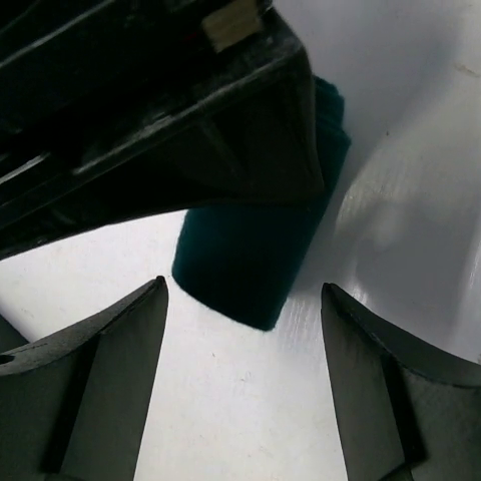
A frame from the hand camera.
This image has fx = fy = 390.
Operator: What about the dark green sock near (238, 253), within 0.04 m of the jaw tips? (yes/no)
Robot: yes
